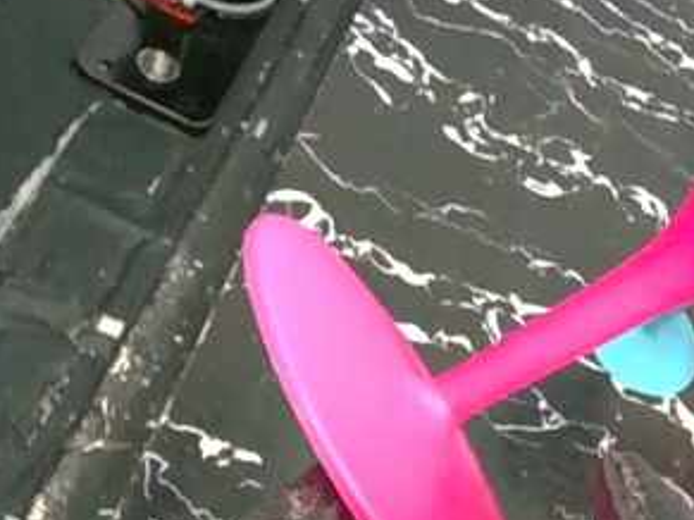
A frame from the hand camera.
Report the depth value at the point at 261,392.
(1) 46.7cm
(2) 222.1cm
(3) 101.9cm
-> 1
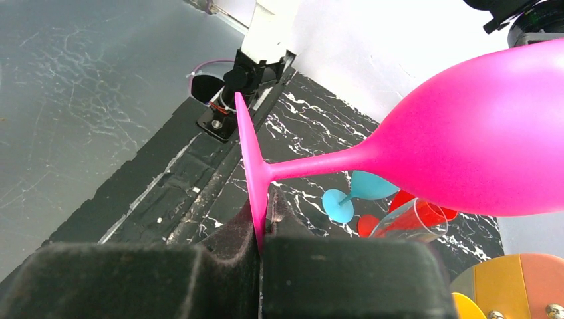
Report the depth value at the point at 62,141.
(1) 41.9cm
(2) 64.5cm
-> 1
